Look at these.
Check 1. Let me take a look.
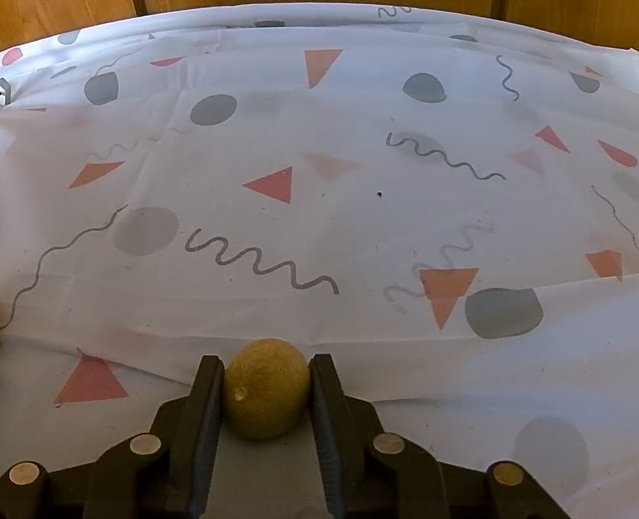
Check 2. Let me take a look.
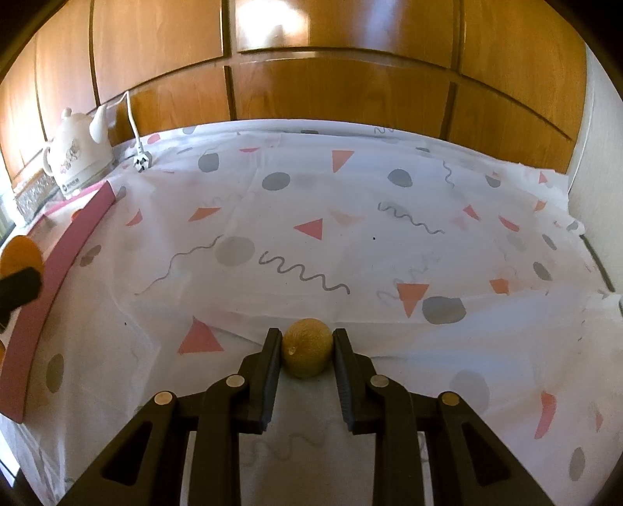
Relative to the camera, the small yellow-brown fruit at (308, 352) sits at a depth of 4 inches.
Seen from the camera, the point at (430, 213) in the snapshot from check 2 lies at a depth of 8 inches.
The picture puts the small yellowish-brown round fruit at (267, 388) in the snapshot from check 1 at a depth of 4 inches.
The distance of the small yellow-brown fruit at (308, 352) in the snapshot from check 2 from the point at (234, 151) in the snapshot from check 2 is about 10 inches.
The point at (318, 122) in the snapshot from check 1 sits 9 inches from the camera.
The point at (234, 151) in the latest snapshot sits 10 inches from the camera.
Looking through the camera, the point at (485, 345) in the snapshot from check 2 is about 5 inches away.
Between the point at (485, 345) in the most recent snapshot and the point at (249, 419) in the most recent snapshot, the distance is 6 inches.
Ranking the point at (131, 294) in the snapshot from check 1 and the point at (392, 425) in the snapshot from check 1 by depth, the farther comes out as the point at (131, 294) in the snapshot from check 1.
